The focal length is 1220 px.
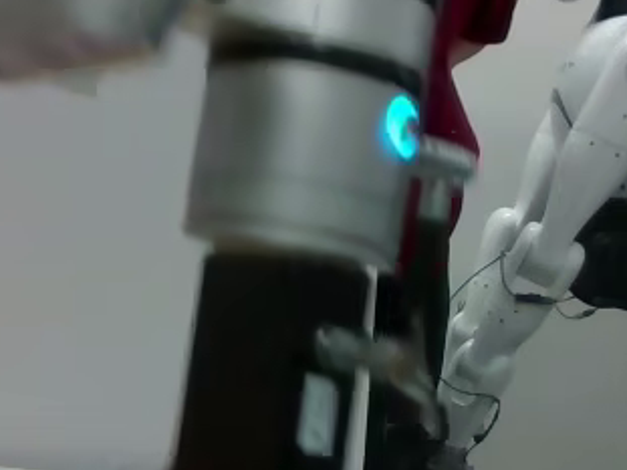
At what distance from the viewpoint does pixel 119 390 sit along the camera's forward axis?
0.807m

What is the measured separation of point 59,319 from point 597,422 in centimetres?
192.5

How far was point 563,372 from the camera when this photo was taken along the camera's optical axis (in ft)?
8.374

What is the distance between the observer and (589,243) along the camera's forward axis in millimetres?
1972

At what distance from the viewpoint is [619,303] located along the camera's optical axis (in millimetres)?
1968

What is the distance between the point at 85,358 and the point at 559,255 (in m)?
1.231

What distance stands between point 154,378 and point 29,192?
148mm

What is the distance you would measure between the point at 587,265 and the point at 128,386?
1.291m

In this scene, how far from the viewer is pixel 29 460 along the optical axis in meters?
0.815

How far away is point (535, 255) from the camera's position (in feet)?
6.321

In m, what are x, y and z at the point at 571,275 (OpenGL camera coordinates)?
(0.389, -0.063, -1.930)

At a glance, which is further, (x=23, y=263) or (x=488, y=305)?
(x=488, y=305)

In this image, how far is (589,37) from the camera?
198.5cm

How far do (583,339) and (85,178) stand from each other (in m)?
1.898

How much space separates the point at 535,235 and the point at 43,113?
125.8 centimetres

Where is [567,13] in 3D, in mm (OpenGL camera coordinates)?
(480, 422, -2461)

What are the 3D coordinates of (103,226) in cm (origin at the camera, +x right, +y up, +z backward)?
(-13.7, 0.6, -79.5)

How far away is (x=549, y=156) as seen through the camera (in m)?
2.076

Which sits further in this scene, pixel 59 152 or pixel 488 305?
pixel 488 305

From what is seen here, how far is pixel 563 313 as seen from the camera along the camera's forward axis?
2.449 m
